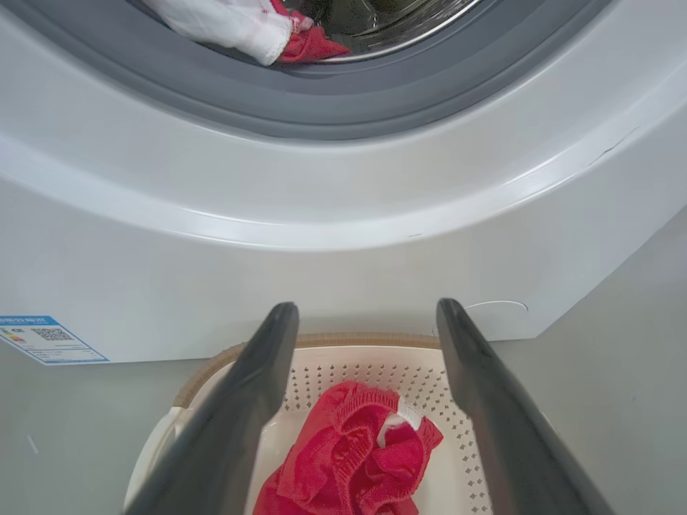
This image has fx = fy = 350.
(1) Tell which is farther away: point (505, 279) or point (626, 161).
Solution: point (505, 279)
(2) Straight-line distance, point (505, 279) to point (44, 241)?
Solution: 0.360 meters
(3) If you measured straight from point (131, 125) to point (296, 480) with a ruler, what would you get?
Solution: 0.297 meters
